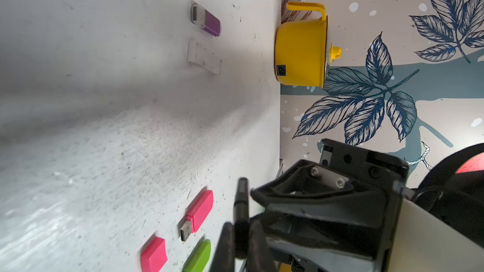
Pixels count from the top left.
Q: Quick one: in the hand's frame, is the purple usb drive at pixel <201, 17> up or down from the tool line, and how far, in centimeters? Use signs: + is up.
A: 6.7
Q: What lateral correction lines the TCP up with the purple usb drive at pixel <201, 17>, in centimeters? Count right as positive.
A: -3.6
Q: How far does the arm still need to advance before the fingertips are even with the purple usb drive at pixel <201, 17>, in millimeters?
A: 155
